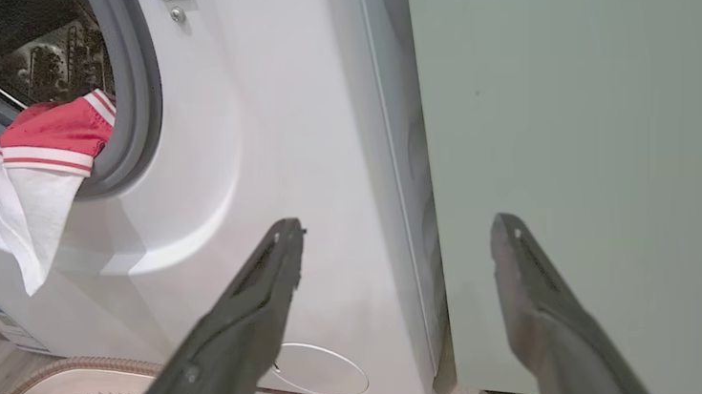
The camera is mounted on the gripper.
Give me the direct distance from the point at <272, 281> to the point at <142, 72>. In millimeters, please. ~282 mm
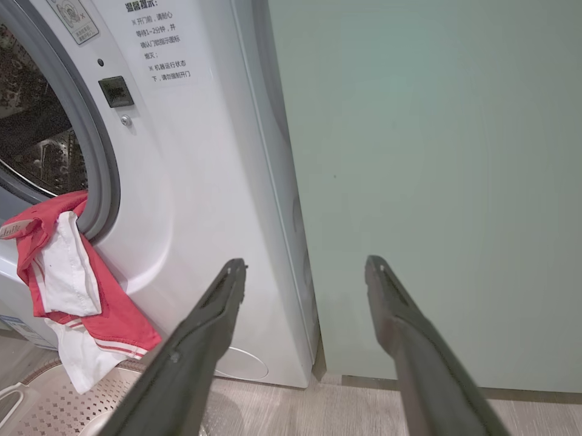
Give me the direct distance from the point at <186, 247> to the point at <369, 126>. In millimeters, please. ~217 mm
